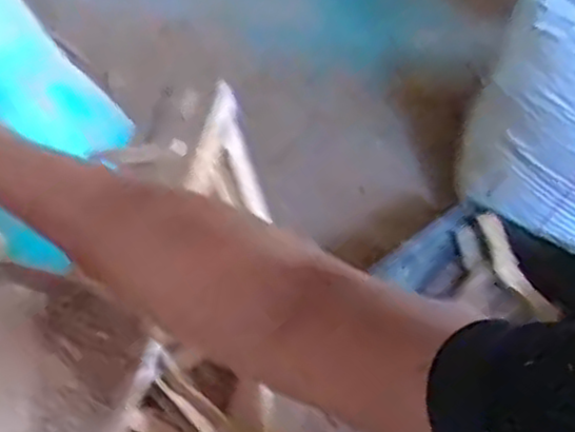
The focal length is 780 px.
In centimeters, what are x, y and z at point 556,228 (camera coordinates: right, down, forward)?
(50.0, 2.6, 146.6)

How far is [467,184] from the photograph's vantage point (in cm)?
151.2

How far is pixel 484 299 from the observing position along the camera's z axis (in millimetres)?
1444

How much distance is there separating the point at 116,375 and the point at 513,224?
42.13 inches

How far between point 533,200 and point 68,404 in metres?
1.138

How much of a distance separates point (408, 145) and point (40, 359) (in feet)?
4.070

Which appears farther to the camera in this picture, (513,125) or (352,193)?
(352,193)

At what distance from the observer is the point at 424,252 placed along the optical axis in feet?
4.826

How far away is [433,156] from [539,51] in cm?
31.4

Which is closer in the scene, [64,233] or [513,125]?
[64,233]

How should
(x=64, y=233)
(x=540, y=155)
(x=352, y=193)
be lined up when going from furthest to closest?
(x=352, y=193)
(x=540, y=155)
(x=64, y=233)

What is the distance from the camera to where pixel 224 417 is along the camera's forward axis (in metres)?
1.229

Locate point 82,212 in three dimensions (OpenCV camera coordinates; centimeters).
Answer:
(-12.7, -0.1, 48.4)

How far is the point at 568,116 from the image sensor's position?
1.314 m

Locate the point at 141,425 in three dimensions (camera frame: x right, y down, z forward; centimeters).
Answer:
(-23.7, 34.0, 123.5)

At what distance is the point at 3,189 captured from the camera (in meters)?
0.500

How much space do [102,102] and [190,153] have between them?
520 mm

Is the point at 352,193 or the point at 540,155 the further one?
the point at 352,193

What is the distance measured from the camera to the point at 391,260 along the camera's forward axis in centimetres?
149.6

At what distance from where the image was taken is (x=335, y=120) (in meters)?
1.745

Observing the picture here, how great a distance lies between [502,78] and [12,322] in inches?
41.61

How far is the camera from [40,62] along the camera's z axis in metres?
1.306

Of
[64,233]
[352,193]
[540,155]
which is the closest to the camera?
[64,233]
